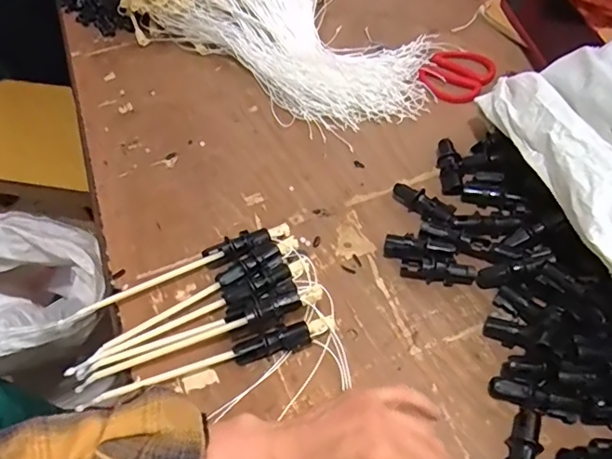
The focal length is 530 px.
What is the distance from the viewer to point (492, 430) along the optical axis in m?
0.422

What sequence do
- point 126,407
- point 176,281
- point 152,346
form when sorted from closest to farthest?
point 126,407 → point 152,346 → point 176,281

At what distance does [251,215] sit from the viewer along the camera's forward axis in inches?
22.10

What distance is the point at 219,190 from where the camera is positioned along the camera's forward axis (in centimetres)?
58.4

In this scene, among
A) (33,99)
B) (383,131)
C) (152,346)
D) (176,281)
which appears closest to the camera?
(152,346)

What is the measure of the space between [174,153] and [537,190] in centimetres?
39.5

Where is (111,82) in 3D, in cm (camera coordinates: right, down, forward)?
(-26.2, -19.9, 71.7)

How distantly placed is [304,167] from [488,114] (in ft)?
0.669

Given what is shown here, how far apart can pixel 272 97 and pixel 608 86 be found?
0.369 m

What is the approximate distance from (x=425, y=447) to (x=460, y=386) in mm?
140

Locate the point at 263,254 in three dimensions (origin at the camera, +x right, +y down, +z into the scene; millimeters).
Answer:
(-41, 24, 516)

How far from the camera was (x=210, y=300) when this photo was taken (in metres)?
0.492

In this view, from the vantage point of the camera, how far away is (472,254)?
515mm

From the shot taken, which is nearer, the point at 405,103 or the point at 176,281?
the point at 176,281

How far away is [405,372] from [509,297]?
118 mm

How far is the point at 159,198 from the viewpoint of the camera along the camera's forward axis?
58.4 cm

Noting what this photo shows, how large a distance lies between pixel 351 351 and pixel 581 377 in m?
0.183

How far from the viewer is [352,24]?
747 mm

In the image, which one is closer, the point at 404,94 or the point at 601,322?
the point at 601,322

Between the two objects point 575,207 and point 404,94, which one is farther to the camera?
point 404,94

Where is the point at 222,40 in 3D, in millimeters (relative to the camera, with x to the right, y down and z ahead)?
(-112, -256, 718)

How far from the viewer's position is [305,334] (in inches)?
18.25

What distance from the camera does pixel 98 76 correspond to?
2.388 feet
